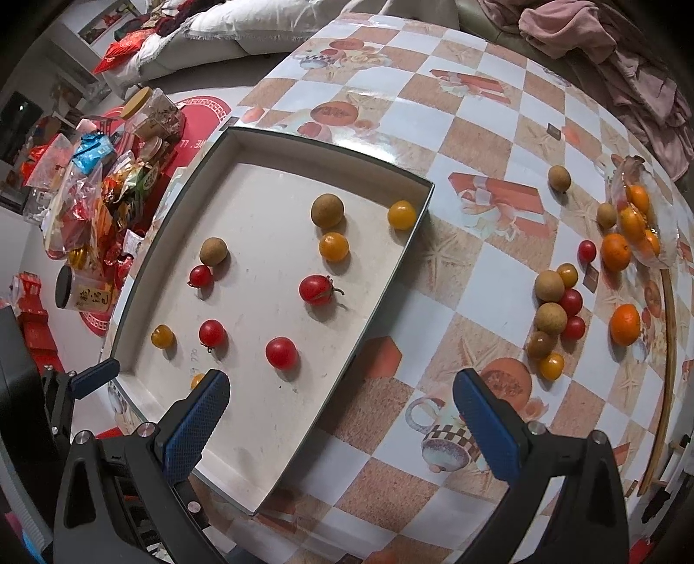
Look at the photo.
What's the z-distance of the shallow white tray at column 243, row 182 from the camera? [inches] 9.1 inches
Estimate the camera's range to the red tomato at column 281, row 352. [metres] 0.177 metres
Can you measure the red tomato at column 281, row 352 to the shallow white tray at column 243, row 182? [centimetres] 16.7 centimetres
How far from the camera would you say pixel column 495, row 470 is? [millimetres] 63 millimetres
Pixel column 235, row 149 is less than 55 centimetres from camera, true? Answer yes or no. Yes
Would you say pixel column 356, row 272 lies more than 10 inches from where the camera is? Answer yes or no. No
